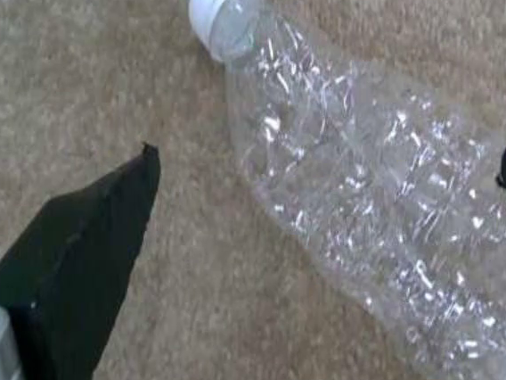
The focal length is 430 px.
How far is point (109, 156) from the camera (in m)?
0.207
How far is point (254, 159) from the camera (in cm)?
20.5
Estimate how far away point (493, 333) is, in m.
0.174
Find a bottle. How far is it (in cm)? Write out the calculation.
Position in the image: (362, 161)
Edges: (300, 242), (448, 99)
Size in pixels = sqrt((448 - 300)**2 + (242 - 99)**2) = 206 px
True size ~ 9.7 cm
Depth = focal length * true size / size in pixels = 430 * 9.7 / 206 = 20.2 cm
